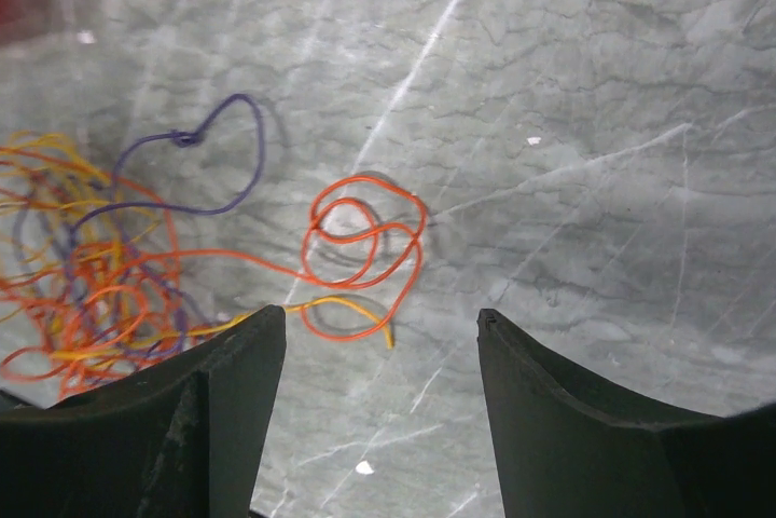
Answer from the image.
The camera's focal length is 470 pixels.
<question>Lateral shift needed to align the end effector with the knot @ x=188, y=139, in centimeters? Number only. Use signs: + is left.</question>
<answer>9</answer>
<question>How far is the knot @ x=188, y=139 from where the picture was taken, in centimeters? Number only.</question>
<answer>21</answer>
